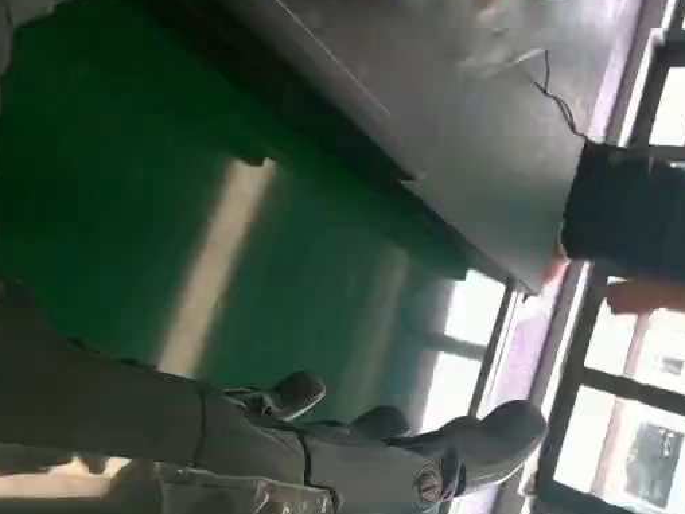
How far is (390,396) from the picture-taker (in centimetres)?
57.4

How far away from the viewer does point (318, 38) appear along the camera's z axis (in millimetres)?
333

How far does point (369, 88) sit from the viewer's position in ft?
1.22

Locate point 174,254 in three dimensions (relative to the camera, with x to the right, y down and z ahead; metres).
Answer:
(-0.101, -0.001, 0.362)

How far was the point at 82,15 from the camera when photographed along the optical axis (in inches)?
11.79

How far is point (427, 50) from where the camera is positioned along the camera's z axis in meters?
0.41

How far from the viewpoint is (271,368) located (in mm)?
439

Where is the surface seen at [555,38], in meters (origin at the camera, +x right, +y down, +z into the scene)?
(0.227, -0.234, 0.608)

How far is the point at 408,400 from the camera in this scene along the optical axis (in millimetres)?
602

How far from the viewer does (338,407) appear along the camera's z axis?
515mm

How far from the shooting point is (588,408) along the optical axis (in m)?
2.38
